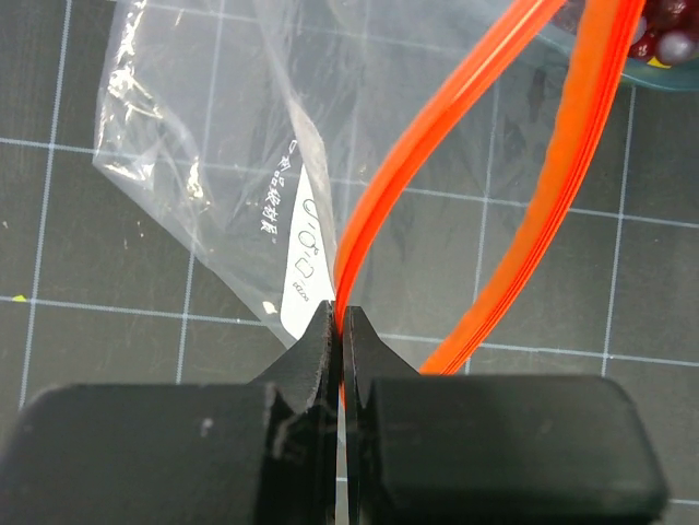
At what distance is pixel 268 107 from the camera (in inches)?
12.06

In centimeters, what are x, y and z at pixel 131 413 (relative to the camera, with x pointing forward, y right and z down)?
(3.3, -1.7, 1.1)

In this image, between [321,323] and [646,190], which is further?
[646,190]

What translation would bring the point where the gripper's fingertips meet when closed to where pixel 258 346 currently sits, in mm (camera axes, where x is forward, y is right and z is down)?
(157, -63, 40)

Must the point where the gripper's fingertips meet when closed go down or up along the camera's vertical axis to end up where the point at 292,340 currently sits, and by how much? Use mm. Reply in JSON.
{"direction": "down", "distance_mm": 36}

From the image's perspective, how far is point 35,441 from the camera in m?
0.031

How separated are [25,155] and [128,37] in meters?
0.108

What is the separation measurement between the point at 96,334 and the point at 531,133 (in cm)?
34.7

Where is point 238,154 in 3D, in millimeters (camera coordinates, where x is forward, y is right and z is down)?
(305, -80, -78)

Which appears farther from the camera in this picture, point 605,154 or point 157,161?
point 605,154

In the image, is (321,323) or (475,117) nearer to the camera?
(321,323)

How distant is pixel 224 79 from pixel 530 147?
23.0cm

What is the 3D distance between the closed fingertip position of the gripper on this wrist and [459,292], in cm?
18.9

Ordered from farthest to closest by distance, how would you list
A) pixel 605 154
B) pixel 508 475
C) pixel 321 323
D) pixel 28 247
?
pixel 605 154 > pixel 28 247 > pixel 321 323 > pixel 508 475

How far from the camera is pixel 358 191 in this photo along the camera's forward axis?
0.312m

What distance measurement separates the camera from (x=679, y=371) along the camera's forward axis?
33.3 cm

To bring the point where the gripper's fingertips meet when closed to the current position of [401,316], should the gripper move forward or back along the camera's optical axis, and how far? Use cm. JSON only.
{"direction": "forward", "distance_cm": 16.5}

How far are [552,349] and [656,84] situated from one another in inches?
7.41

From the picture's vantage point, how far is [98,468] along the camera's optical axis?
0.099 feet

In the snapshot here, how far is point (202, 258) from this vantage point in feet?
0.993

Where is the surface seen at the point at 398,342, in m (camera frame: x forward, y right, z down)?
(0.315, 0.035, 0.057)

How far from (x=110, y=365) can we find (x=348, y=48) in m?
0.282

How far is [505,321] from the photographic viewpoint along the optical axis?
32.1cm

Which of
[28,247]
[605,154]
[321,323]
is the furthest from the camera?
[605,154]

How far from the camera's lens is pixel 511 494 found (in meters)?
0.029

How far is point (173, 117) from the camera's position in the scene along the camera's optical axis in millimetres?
301

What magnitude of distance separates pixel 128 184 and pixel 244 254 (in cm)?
9.4
